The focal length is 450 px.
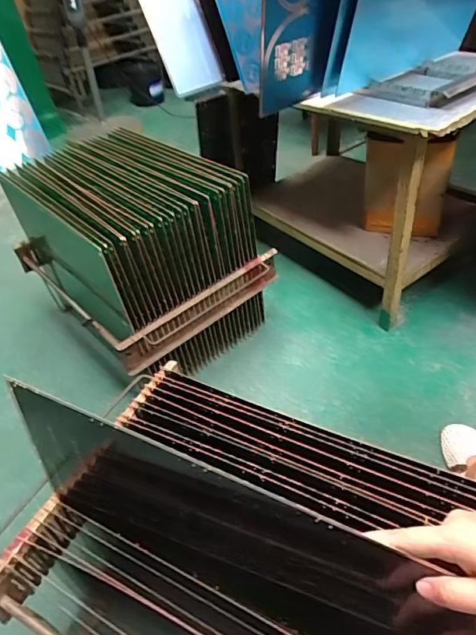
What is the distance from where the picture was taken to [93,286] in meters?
1.025

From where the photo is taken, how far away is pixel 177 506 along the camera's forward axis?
1.874 feet

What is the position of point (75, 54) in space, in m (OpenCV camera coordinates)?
(-0.701, -1.138, 1.935)

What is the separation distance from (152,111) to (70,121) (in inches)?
15.15

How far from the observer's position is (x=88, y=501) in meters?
0.588

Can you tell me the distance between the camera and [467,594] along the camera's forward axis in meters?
0.305

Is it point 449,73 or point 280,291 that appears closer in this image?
point 449,73

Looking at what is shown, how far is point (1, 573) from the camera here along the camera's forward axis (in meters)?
0.561

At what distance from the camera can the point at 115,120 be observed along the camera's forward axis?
6.793 ft

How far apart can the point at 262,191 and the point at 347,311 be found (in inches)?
19.96

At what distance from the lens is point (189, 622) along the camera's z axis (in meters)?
0.481

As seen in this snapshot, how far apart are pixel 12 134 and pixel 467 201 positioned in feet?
5.809

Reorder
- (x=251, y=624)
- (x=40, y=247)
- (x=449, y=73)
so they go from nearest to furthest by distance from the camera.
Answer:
(x=251, y=624) → (x=449, y=73) → (x=40, y=247)

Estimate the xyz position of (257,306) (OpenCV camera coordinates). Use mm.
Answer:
(47, -26, 1065)

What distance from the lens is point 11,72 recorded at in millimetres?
1796

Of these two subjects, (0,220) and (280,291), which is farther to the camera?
(0,220)

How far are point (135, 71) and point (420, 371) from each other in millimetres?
1991

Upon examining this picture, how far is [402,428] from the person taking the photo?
2.866 ft

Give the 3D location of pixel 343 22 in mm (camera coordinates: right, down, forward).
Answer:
(168, -468, 693)

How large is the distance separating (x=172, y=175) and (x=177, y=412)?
463 mm

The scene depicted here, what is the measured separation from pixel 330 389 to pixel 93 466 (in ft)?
1.690

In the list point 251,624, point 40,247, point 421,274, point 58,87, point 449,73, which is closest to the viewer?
point 251,624
